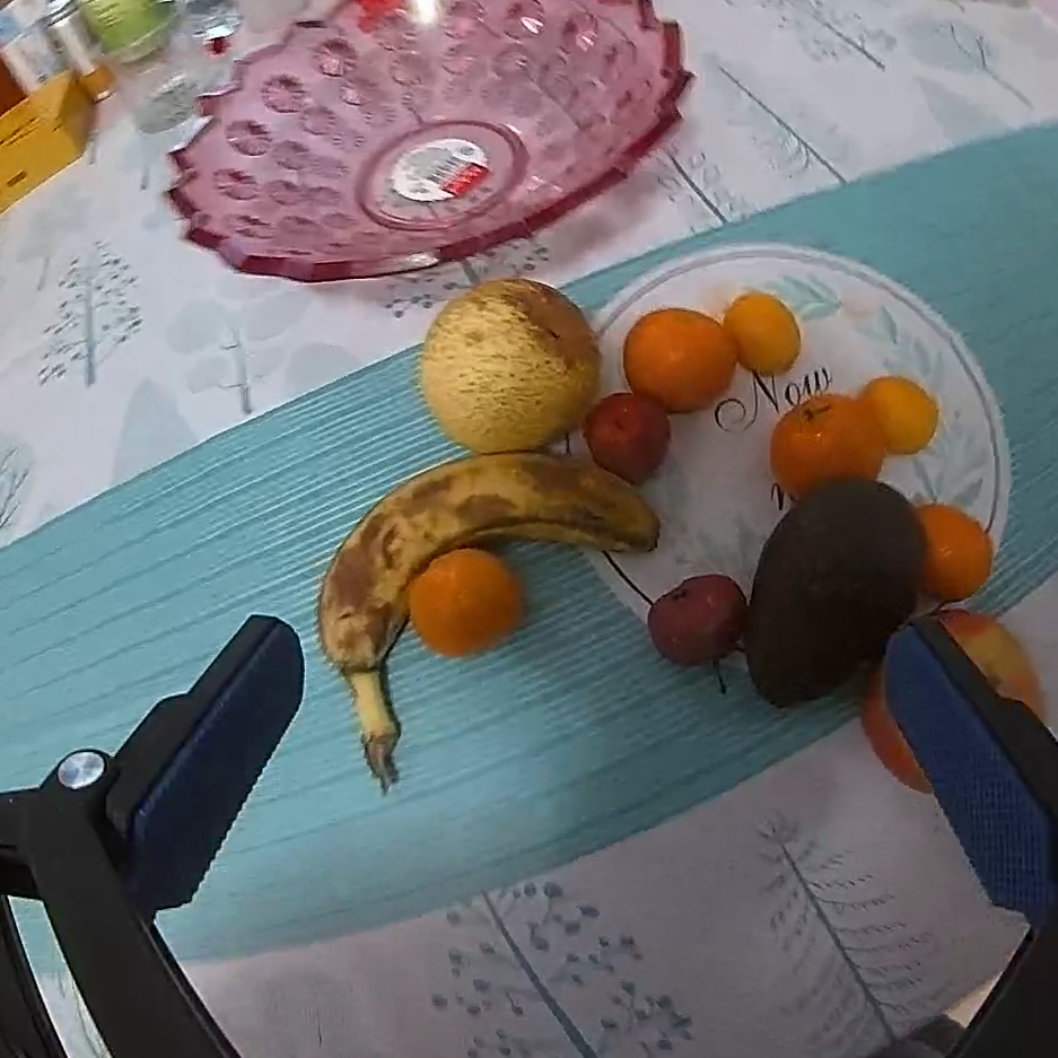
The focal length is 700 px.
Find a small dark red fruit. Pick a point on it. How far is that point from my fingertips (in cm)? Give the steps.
Where the fingertips would meet: at (583, 608), depth ≈ 13.1 cm
Small dark red fruit: at (623, 428), depth ≈ 26.1 cm
Ahead = object depth - fingertip depth = 26.1 - 13.1 = 13.0 cm
Right of the fingertips ≈ 1.5 cm
Down from the fingertips ≈ -3.4 cm
Total distance = √(ahead² + right² + down²) = √(13.0² + 1.5² + (-3.4)²) = 13.5 cm
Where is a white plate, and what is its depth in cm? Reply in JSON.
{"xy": [717, 499], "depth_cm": 27.5}
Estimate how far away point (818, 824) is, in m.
0.21
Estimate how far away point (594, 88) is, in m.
0.36
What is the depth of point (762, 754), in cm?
22.7
